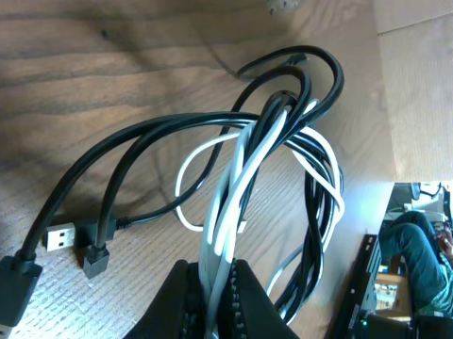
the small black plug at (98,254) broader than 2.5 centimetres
No
